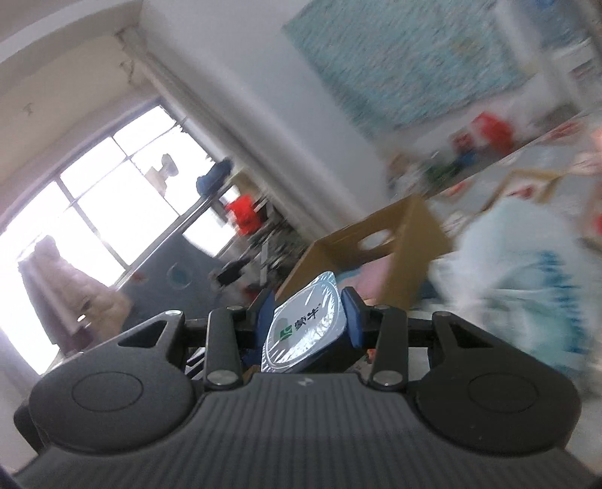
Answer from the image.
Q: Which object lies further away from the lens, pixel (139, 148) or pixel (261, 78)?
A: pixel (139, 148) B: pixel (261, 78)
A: A
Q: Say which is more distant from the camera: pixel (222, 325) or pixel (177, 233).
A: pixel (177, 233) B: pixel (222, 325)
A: A
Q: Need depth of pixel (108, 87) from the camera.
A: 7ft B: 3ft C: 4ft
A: A
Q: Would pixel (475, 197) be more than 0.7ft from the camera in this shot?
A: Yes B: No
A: A
